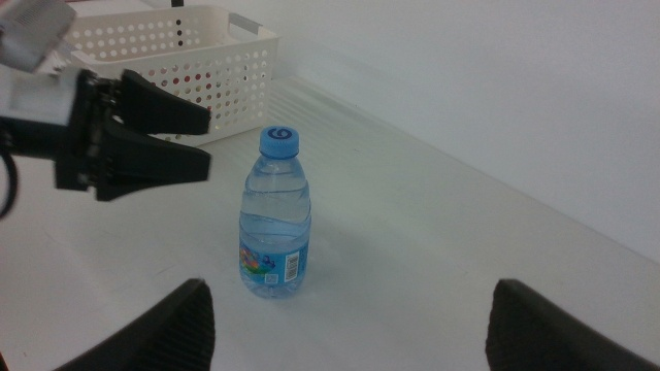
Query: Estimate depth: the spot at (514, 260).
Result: The spot at (514, 260) sits about 539 millimeters away.
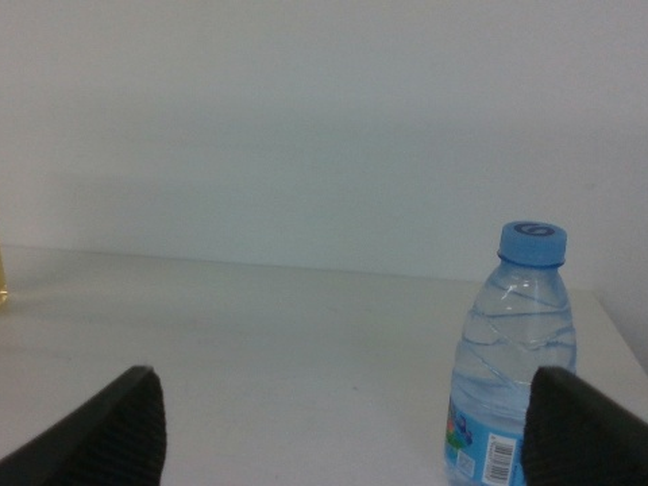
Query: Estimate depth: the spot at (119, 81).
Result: The spot at (119, 81) sits about 624 millimeters away.
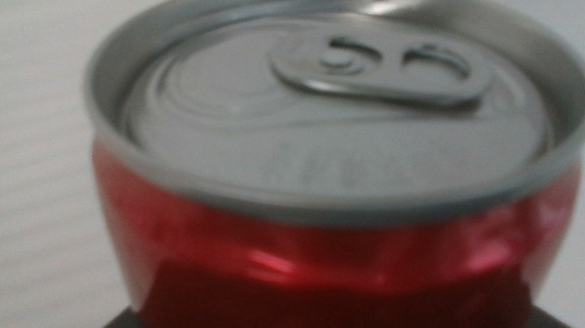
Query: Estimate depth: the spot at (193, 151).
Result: The spot at (193, 151) sits about 326 millimeters away.
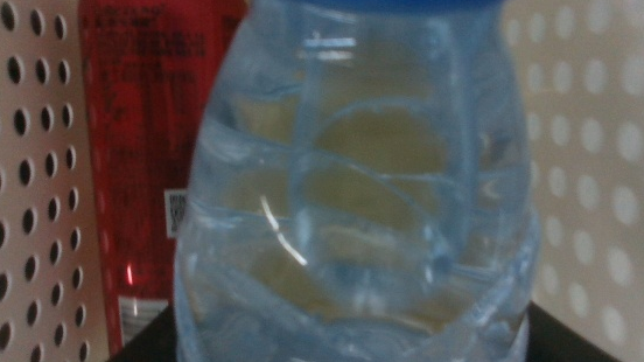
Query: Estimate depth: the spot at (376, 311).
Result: The spot at (376, 311) sits about 200 millimeters away.
